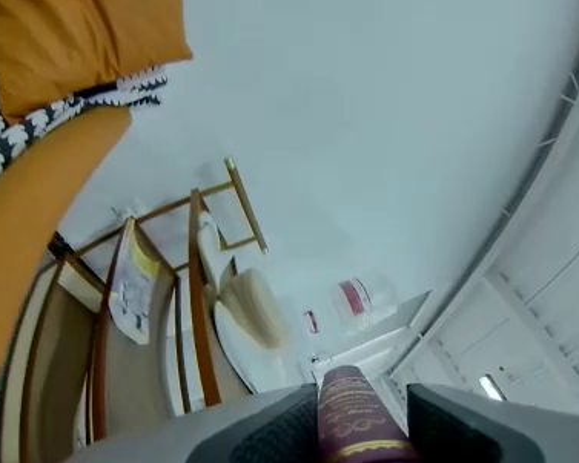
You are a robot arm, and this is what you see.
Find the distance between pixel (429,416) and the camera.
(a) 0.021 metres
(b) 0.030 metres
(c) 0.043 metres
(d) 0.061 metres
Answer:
(d)
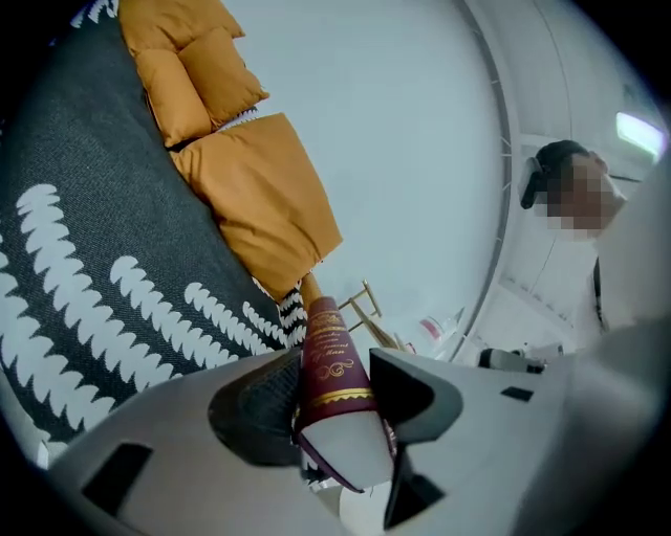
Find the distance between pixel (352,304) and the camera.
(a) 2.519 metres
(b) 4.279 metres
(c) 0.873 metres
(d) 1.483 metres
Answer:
(c)
